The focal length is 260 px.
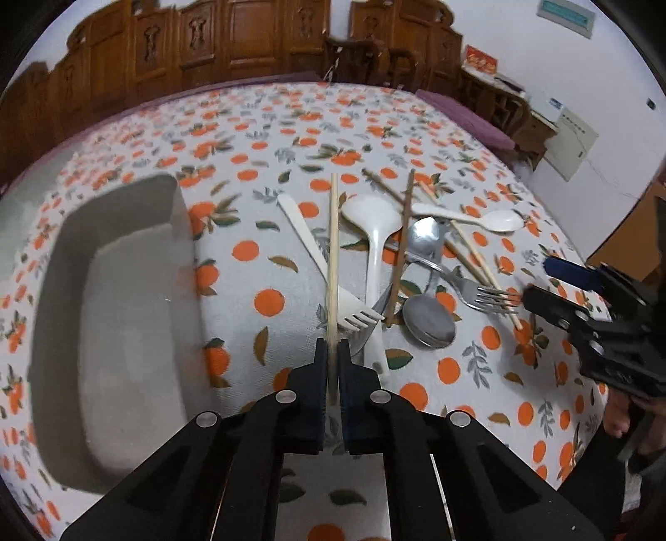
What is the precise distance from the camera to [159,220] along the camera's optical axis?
0.601ft

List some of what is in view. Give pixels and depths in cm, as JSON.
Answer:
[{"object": "metal spoon", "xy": [429, 323], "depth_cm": 16.5}, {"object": "metal fork", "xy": [479, 291], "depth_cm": 19.8}, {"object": "grey tray", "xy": [117, 316], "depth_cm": 14.1}, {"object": "white ladle", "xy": [371, 217], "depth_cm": 20.0}, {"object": "pale wooden chopstick", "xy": [333, 250], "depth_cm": 18.8}, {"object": "white spoon", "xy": [495, 221], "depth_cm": 25.8}]

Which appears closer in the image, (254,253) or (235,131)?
(254,253)

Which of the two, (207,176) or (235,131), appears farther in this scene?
(235,131)

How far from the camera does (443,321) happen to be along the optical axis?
0.553 feet

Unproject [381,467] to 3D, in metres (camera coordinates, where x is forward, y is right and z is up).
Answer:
(0.121, 0.029, -0.109)

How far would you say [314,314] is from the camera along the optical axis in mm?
170

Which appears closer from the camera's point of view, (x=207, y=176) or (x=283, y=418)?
(x=283, y=418)

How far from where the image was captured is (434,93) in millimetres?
1040

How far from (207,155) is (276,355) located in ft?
0.844

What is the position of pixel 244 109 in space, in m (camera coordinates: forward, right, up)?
(0.346, -0.151, 0.297)

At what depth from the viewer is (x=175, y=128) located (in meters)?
0.301

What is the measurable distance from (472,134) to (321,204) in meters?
0.909

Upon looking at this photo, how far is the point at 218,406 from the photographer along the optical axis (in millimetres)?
129

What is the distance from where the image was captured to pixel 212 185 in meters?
0.228

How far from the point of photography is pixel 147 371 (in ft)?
0.419

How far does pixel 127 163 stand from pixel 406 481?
0.427m

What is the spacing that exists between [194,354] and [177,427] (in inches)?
2.01
